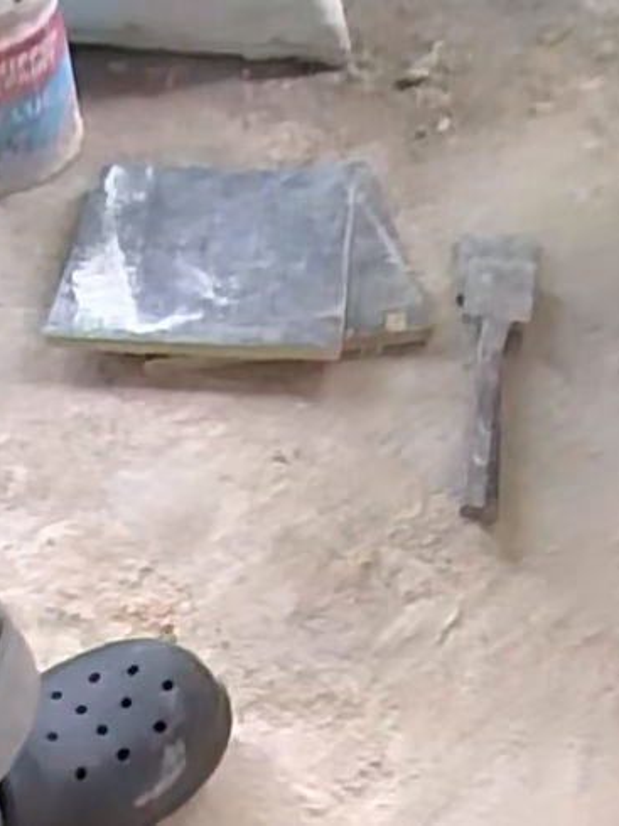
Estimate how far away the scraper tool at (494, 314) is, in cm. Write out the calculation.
Edge pixels: (498, 235), (485, 523)
Physical size across the view ~ 23.6 cm
Size in the image = sqrt((498 - 485)**2 + (523 - 235)**2) = 288 px
Focal length ~ 1100 px
Distance from the camera = focal length * physical size / size in the image = 1100 * 23.6 / 288 = 90.1 cm
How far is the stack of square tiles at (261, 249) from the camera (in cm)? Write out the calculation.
Edge pixels: (49, 307), (431, 307)
Physical size across the view ~ 35.0 cm
Size in the image = 431 - 49 = 382 px
Distance from the camera = focal length * physical size / size in the image = 1100 * 35.0 / 382 = 100.8 cm
